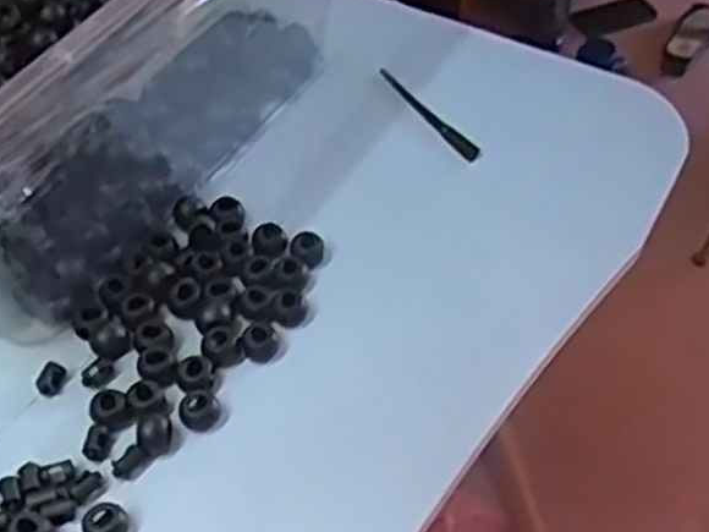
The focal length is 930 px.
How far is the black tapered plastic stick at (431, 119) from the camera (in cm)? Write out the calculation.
Edge pixels: (378, 71), (477, 158)
Real span ~ 7.4 cm
Apparent span = sqrt((477 - 378)**2 + (158 - 71)**2) = 132 px
Depth = focal length * real span / apparent span = 930 * 7.4 / 132 = 52.1 cm
